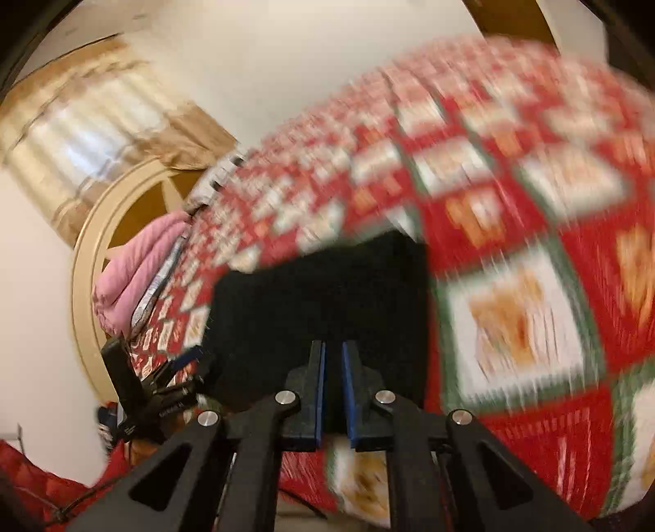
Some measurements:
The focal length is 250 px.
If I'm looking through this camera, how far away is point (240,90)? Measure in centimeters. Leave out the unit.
156.9
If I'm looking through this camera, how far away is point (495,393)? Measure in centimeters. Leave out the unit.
9.9
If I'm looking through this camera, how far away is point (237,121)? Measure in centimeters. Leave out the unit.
179.4
